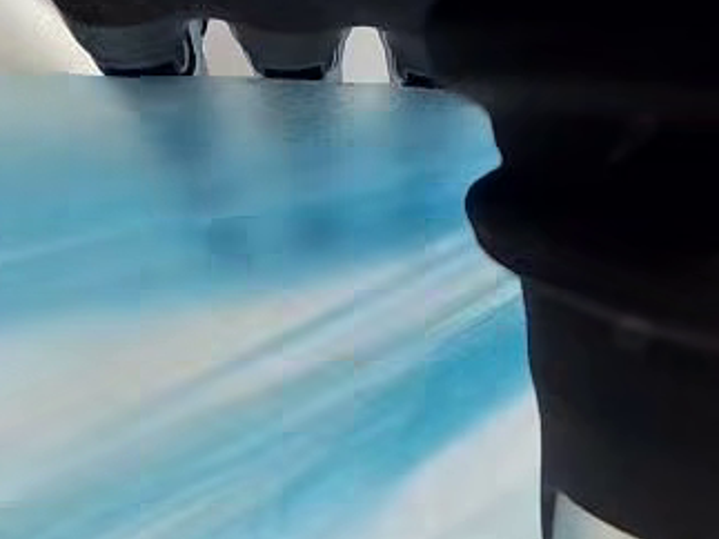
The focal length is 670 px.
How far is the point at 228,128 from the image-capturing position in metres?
0.107

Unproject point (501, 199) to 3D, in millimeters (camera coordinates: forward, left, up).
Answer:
(58, -12, 6)

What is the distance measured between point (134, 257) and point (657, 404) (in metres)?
0.104

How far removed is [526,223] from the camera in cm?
5.8

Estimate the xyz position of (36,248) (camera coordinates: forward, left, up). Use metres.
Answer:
(0.130, 0.057, 0.003)

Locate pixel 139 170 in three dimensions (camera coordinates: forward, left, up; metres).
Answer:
(0.130, 0.039, 0.017)

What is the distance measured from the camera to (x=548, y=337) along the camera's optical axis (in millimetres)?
67

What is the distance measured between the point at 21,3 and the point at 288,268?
0.911m

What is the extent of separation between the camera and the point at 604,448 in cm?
6.6

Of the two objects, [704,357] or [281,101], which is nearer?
[704,357]

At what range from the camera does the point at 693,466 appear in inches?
2.44

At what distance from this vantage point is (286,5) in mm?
71

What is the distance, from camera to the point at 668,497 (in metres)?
0.066

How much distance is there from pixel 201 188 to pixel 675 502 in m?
0.095

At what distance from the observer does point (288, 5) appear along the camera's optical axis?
0.071m

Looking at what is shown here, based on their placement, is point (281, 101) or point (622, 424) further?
point (281, 101)

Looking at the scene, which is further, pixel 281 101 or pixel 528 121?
pixel 281 101

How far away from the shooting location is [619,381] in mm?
62

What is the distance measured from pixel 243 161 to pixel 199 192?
0.015 meters

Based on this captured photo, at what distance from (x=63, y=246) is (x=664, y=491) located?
4.36 inches

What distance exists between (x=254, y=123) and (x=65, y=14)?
0.028 meters
